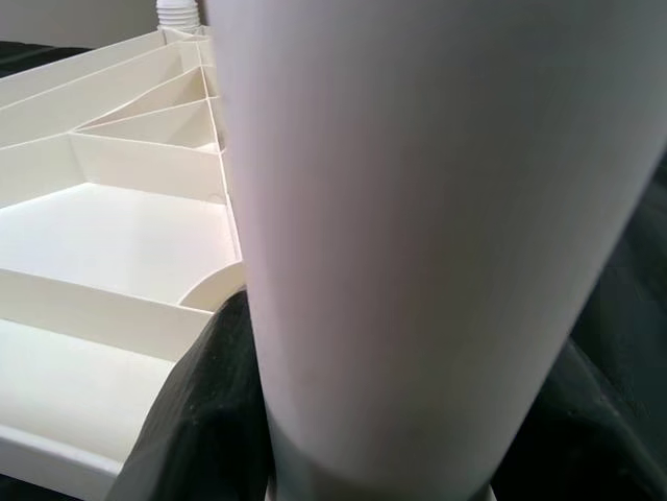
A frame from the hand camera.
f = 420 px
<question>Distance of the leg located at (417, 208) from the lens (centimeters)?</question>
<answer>Somewhere near 4.6 centimeters.</answer>
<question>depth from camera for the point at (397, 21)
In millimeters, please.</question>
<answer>That's 38 millimeters.</answer>
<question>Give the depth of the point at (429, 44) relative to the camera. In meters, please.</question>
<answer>It's about 0.038 meters away.</answer>
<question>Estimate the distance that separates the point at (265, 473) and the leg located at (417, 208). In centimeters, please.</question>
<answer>4.5 centimeters</answer>
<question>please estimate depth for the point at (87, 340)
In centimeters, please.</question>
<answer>15.4 centimeters or so.</answer>
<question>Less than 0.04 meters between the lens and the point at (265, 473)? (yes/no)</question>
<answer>No.</answer>
